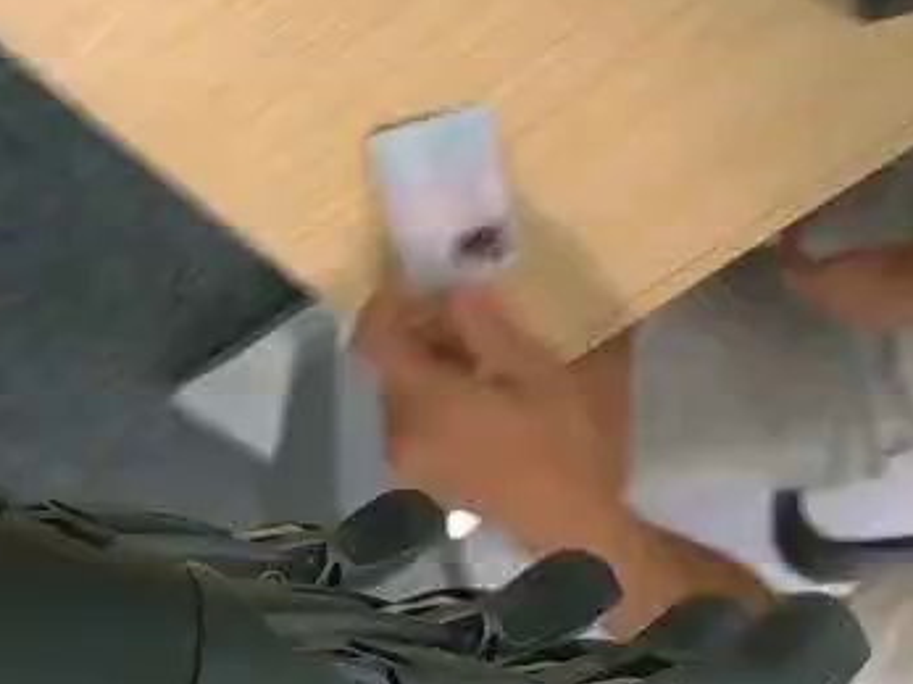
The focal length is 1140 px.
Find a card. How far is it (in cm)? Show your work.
Position in the image: (440, 195)
Endpoints: (383, 213), (509, 185)
Span in the image = √((509 - 383)² + (213 - 185)²) = 129 px
Actual span ≈ 5.9 cm
Distance = focal length · actual span / span in the image = 1140 · 5.9 / 129 = 52.1 cm
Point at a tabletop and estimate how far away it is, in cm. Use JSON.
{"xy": [611, 22], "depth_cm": 48.1}
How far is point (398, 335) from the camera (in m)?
0.546
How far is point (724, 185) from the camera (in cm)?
56.3
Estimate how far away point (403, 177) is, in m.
0.503
